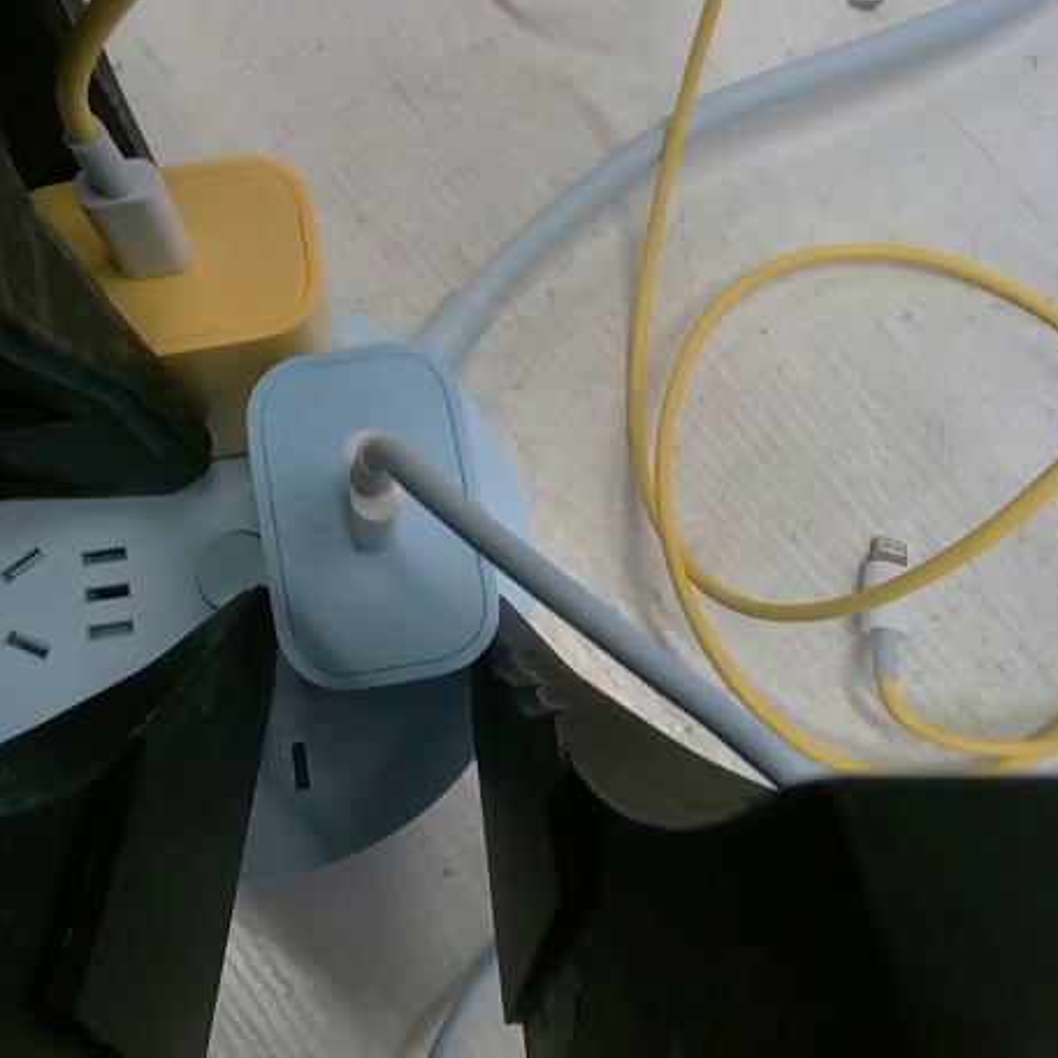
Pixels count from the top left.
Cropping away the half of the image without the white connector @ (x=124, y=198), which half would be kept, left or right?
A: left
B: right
A

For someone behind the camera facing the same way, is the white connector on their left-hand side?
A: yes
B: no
A

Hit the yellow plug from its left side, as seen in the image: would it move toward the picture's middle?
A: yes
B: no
A

